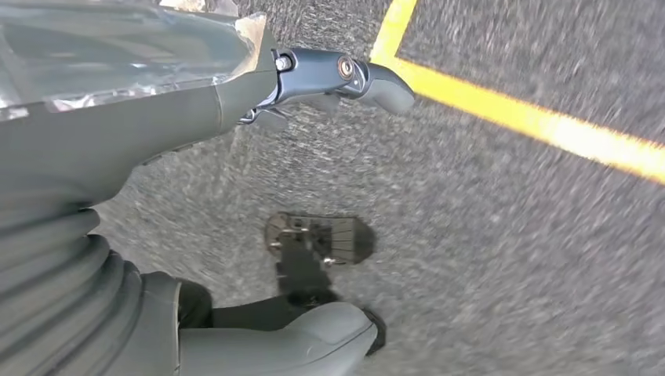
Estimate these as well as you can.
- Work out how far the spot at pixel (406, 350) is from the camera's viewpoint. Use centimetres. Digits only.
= 38.2
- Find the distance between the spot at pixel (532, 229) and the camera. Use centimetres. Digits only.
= 32.6
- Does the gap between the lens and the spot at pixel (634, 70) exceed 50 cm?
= no
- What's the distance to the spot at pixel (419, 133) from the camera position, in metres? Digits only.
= 0.326
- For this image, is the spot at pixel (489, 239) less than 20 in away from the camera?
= yes
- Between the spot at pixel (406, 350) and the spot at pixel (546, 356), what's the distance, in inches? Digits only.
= 5.7
